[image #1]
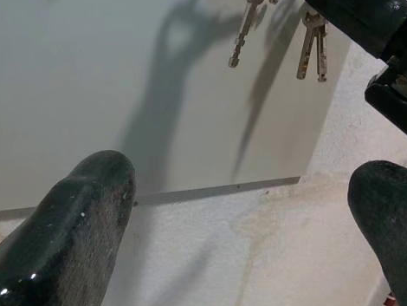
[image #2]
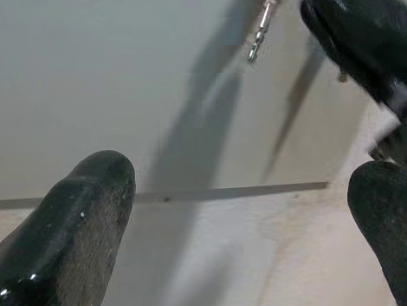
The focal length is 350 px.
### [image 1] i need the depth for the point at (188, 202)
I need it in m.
0.259 m.

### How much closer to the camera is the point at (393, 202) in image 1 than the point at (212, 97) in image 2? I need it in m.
0.127 m.

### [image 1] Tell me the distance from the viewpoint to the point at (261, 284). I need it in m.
0.369 m.

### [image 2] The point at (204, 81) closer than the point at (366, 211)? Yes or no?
No.

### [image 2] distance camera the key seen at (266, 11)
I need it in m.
0.192 m.

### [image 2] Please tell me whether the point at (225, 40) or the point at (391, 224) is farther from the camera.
The point at (225, 40).

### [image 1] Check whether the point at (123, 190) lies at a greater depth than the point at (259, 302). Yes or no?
No.

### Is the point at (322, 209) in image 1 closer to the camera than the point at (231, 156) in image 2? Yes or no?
No.

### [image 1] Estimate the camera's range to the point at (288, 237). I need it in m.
0.353 m.

